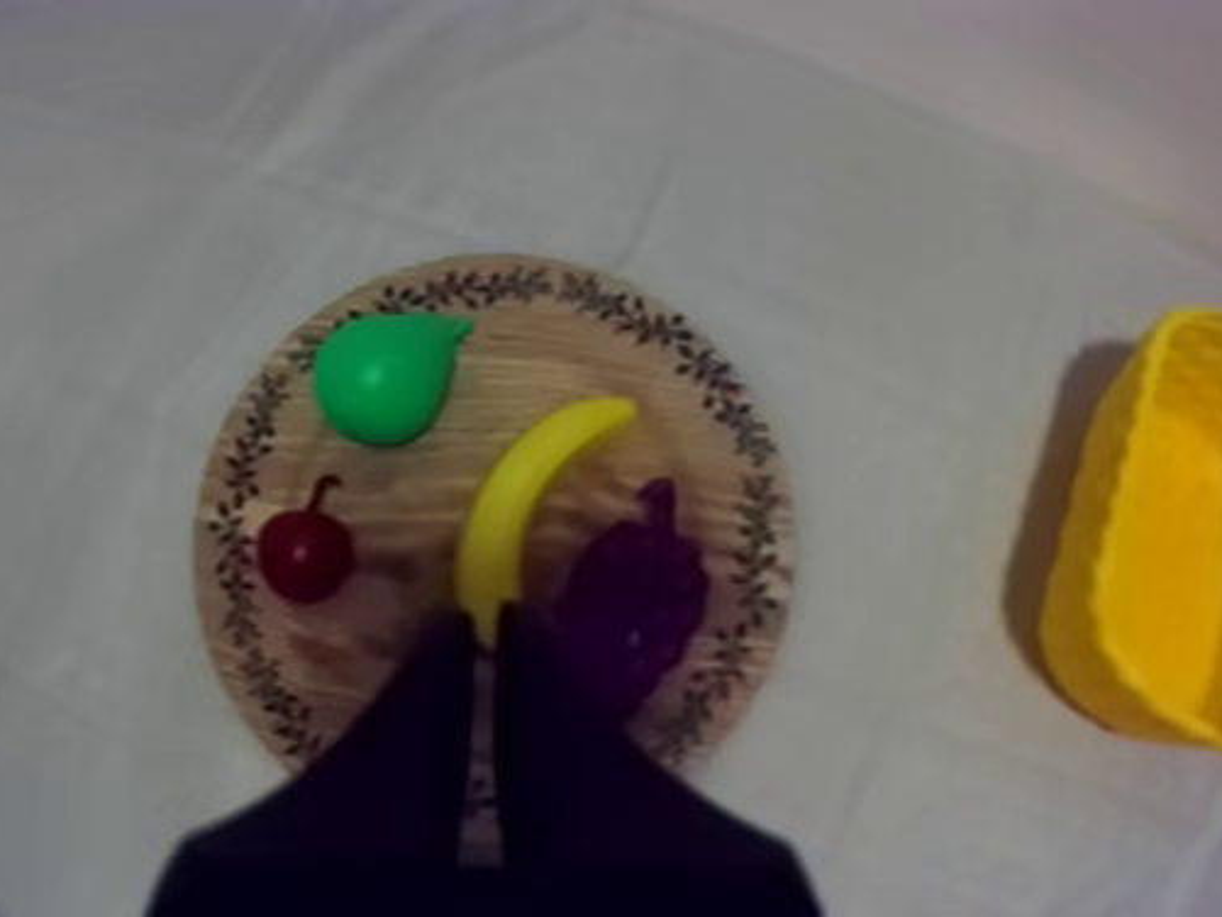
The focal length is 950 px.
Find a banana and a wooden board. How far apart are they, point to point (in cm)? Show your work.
Banana: at (574, 428), depth ~ 45.9 cm
Wooden board: at (574, 340), depth ~ 49.9 cm
Difference in the image plane ~ 4.8 cm
Depth difference = 49.9 - 45.9 = 4.0 cm
Straight-line distance = sqrt(difference in the image plane**2 + depth difference**2) = sqrt(4.8**2 + 4.0**2) = 6.2 cm
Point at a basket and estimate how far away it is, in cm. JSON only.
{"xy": [1179, 601], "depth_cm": 44.7}
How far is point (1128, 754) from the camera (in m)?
0.43
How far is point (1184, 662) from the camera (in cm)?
43.7
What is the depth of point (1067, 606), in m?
0.39
